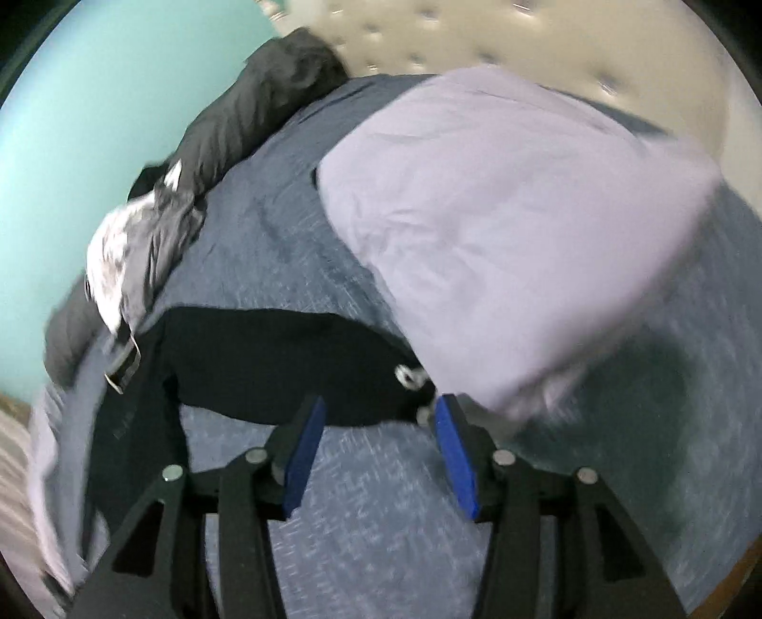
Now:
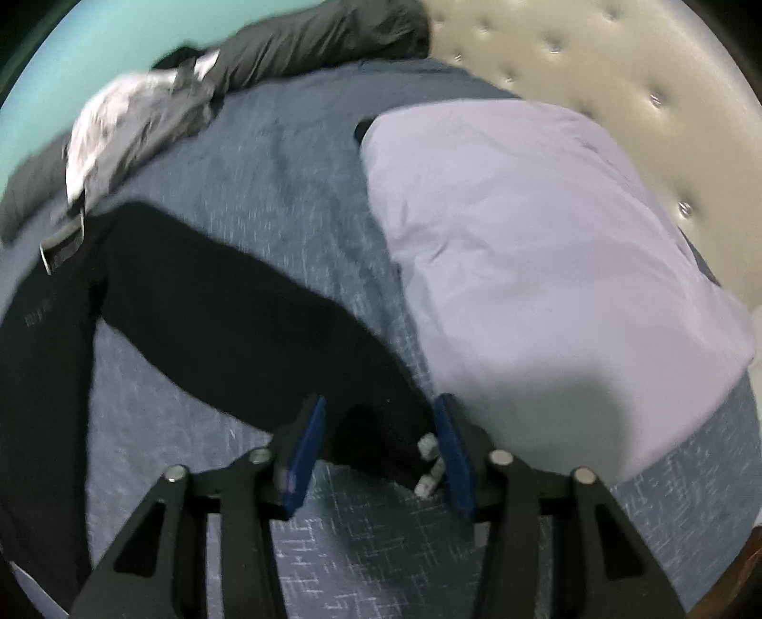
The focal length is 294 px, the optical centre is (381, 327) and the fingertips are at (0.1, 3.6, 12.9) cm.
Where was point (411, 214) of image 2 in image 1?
[360, 227]
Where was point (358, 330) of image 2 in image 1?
[356, 328]
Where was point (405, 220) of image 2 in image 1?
[357, 235]
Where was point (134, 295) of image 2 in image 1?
[201, 375]
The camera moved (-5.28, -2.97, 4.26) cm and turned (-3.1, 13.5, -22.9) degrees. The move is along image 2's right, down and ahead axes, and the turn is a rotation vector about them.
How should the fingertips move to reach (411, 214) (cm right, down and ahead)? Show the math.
Match in image 1: (360, 227)
Lens distortion: small
With the camera's turn undone = (360, 227) rotated by (3.1, -13.5, 22.9) degrees = (336, 192)
Parallax in x = 336 − 411 = -75 px
Pixels from centre = 336 − 381 = -45 px
Depth = (focal length × move right − pixels from centre × move ahead) ÷ parallax = (294 × (-5.28) − (-45) × 4.26) ÷ (-75) = (-1552.32 − (-191.7)) ÷ (-75) = -1360.62 ÷ (-75) = 18.1 cm
Right of the camera ≈ 2.0 cm
Down from the camera ≈ -7.4 cm
From the fingertips = (right, down, depth) − fingertips = (2.0, -7.4, 18.1) − (0.1, 3.6, 12.9) = (1.9, -11.0, 5.2) cm
Between the fingers? no
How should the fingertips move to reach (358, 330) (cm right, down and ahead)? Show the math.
Match in image 1: (356, 328)
Lens distortion: small
With the camera's turn undone = (356, 328) rotated by (3.1, -13.5, 22.9) degrees = (290, 288)
Parallax in x = 290 − 358 = -68 px
Pixels from centre = 290 − 381 = -91 px
Depth = (focal length × move right − pixels from centre × move ahead) ÷ parallax = (294 × (-5.28) − (-91) × 4.26) ÷ (-68) = (-1552.32 − (-387.66)) ÷ (-68) = -1164.66 ÷ (-68) = 17.1 cm
Right of the camera = (x − centre x) × depth ÷ focal length = (358 − 381) × 17.1 ÷ 294 = -1.3 cm
Down from the camera = (y − centre y) × depth ÷ focal length = (330 − 327) × 17.1 ÷ 294 = 0.2 cm
From the fingertips = (right, down, depth) − fingertips = (-1.3, 0.2, 17.1) − (0.1, 3.6, 12.9) = (-1.4, -3.4, 4.2) cm
Between the fingers? no
